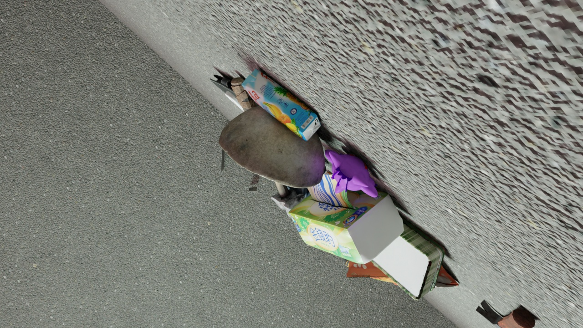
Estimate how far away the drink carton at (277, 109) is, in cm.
60.1
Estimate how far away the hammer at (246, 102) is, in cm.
87.3
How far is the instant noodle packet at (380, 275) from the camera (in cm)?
92.7
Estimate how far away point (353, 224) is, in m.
0.672
